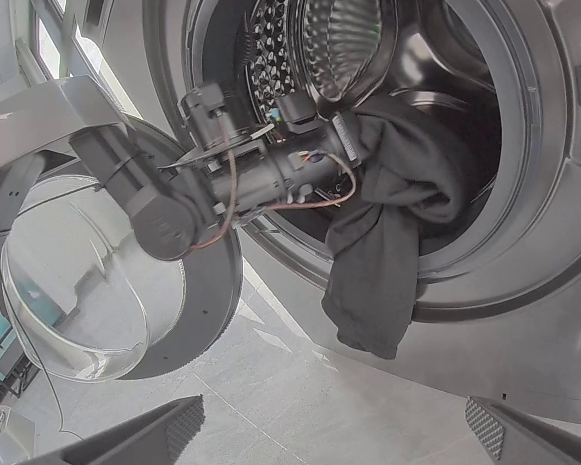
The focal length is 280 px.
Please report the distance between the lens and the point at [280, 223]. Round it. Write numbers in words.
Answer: thirty-seven centimetres
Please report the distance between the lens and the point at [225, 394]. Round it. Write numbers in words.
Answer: sixty-one centimetres
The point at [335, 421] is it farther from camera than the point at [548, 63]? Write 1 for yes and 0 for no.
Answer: 1
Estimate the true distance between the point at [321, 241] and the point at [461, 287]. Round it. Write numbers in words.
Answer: seventeen centimetres
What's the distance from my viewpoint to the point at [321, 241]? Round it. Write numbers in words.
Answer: thirty-four centimetres
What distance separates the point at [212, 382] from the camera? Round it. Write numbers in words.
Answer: sixty-six centimetres
